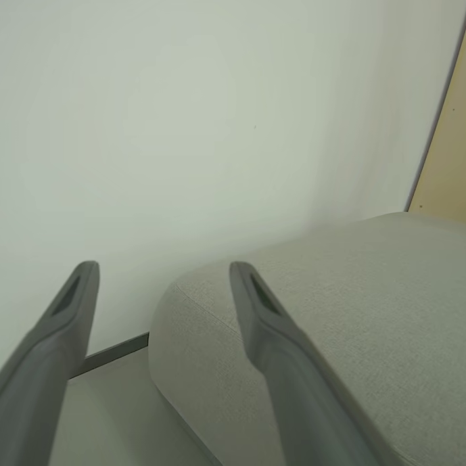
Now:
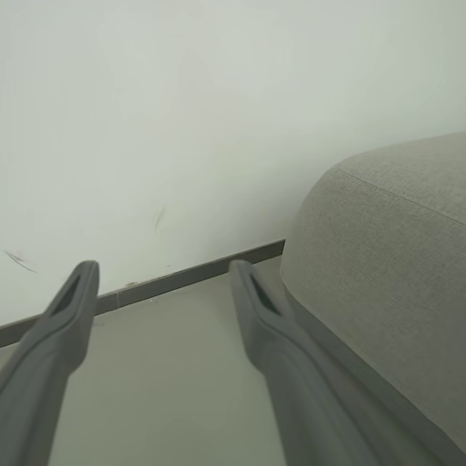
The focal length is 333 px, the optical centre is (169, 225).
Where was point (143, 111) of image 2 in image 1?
[23, 238]
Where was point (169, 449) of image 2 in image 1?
out of view
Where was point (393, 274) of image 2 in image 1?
[205, 371]
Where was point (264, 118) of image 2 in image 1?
[134, 234]
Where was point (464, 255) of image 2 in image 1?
[238, 359]
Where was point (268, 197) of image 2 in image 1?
[146, 293]
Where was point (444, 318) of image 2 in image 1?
[232, 406]
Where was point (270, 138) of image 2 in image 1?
[141, 248]
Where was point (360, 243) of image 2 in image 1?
[186, 345]
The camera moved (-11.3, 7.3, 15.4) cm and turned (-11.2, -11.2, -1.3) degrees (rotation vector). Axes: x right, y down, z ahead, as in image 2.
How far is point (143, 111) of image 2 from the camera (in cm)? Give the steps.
In image 1: (23, 238)
Lens distortion: small
Without the rotation = (23, 238) rotated by (11.2, 11.2, 1.3) degrees = (95, 171)
Disparity in y = 171 - 111 = 60 px
Pixels from centre = 171 - 225 = -54 px
Depth = (focal length * move down - pixels from centre * move ahead) / disparity = (333 * 7.3 - (-54) * 15.4) / 60 = (2430.9 - (-831.6)) / 60 = 3262.5 / 60 = 54.4 cm
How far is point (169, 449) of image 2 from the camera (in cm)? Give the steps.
In image 1: out of view, so can't triangulate
Estimated depth ≈ 47.7 cm
